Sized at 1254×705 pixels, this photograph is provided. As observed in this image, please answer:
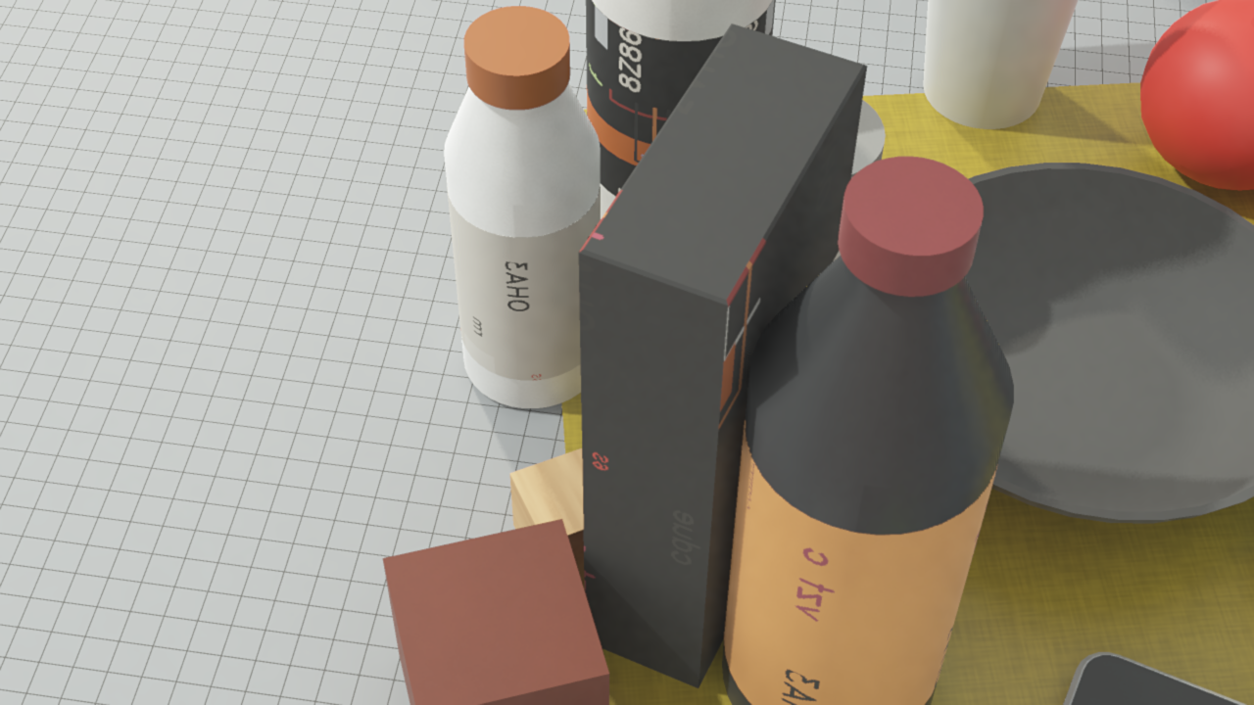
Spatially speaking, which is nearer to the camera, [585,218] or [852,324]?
[852,324]

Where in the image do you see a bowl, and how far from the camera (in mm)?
(1119, 341), 626 mm

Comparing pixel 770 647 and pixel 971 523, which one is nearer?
pixel 971 523

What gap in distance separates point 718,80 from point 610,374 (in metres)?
0.078

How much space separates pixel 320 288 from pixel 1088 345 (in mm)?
267

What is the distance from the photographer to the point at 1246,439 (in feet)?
1.929

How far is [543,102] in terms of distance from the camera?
1.703ft

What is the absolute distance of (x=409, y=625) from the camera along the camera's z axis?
1.631 feet

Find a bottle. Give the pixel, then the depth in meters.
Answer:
(867, 454), 0.419 meters

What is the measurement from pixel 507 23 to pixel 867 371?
0.566ft

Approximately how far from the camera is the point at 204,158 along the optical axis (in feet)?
2.256

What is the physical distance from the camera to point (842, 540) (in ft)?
1.447

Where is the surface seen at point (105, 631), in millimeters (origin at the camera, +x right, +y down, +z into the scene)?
(-158, 85, 557)

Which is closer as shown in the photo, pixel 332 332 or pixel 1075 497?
pixel 1075 497

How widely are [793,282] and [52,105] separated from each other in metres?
0.363

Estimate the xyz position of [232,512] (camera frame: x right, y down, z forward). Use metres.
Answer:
(-0.126, 0.051, 0.585)

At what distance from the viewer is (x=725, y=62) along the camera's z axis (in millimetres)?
461

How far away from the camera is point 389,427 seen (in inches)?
23.91

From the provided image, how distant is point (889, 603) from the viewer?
46.1 cm
